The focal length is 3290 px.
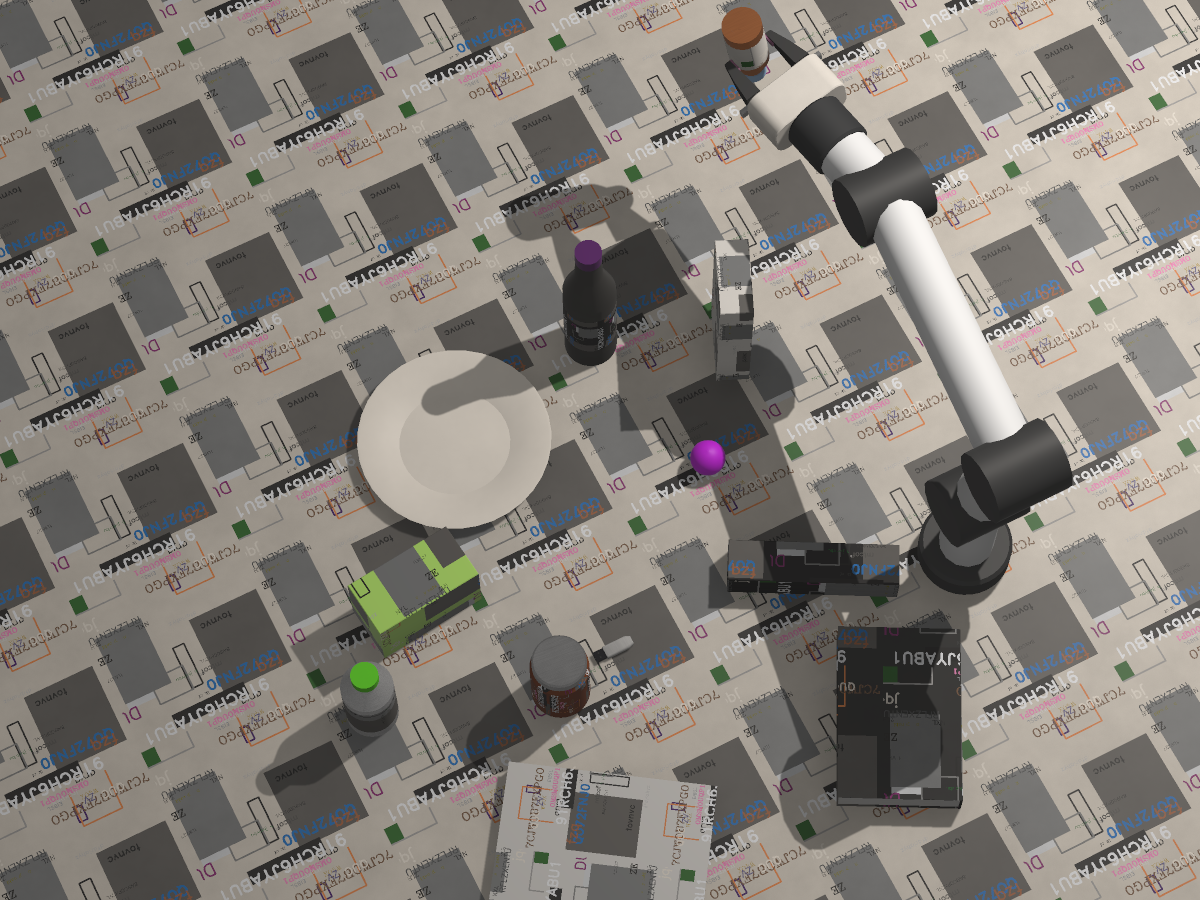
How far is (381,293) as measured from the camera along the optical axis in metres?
3.801

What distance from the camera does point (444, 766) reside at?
357.7 centimetres

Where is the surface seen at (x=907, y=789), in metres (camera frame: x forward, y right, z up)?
(3.530, 0.330, -0.364)

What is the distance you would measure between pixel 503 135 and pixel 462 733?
74.0 centimetres

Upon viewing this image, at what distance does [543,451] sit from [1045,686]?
617mm

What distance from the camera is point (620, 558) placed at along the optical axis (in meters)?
3.670

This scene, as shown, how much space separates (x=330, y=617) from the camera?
143.53 inches

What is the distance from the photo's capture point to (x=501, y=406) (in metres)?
3.737

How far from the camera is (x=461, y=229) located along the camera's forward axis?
12.574 feet

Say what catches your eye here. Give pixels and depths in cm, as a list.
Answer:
- book (899,717): 356.2 cm
- jar (559,676): 351.0 cm

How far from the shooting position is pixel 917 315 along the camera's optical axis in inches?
134.47

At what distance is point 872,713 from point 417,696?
0.497 metres

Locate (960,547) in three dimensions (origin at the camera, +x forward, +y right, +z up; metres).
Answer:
(3.578, 0.392, -0.106)

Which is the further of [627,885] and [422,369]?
[422,369]

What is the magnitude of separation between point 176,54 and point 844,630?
3.520ft

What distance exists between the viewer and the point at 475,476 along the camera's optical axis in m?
3.706
